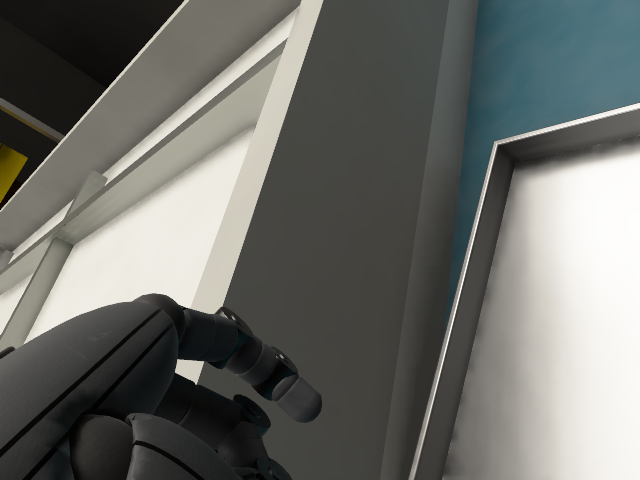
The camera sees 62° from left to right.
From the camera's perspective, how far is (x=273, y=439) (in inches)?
10.29

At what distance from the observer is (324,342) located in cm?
29.9

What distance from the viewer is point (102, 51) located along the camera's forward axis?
17.847ft

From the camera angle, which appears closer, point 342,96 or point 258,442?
point 258,442

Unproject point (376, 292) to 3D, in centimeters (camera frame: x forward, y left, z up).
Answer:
(34.0, -3.6, -3.4)

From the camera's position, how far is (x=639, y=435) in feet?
0.833

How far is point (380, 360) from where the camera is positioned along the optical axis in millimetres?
327

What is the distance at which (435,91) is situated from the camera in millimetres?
454

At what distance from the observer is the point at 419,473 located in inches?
12.06

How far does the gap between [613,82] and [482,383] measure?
0.766 ft

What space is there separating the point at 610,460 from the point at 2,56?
6.268 meters

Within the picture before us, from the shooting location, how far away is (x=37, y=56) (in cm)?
547.7

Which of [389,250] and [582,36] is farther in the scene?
[582,36]

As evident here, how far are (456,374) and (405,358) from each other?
3.3 centimetres

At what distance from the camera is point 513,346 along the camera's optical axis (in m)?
0.326

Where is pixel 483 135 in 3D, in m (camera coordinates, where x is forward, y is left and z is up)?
(0.452, -0.140, 0.089)

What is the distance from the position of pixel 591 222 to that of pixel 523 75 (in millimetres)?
179

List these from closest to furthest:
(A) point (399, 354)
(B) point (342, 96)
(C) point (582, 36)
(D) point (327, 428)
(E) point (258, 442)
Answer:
1. (E) point (258, 442)
2. (D) point (327, 428)
3. (A) point (399, 354)
4. (B) point (342, 96)
5. (C) point (582, 36)

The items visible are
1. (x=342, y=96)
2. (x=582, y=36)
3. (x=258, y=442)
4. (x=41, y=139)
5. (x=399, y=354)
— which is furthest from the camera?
(x=41, y=139)

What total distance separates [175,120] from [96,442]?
3.743ft

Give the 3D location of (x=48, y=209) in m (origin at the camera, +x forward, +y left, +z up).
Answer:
(1.751, 0.897, 0.101)

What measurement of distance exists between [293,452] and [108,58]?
601.9cm
